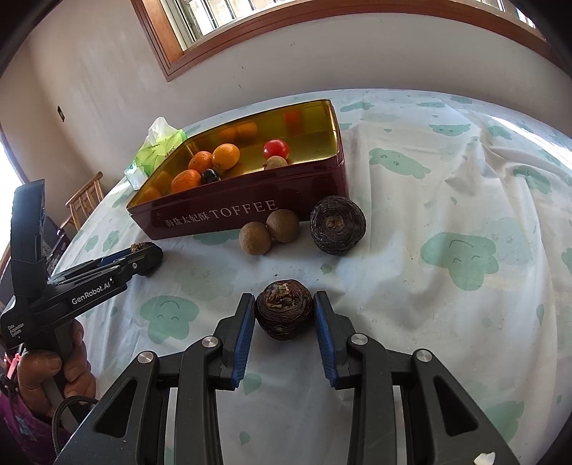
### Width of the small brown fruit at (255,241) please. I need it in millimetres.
approx. 23 mm

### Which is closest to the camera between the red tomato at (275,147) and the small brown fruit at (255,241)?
the small brown fruit

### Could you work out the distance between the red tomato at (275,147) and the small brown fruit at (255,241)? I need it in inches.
approx. 5.2 in

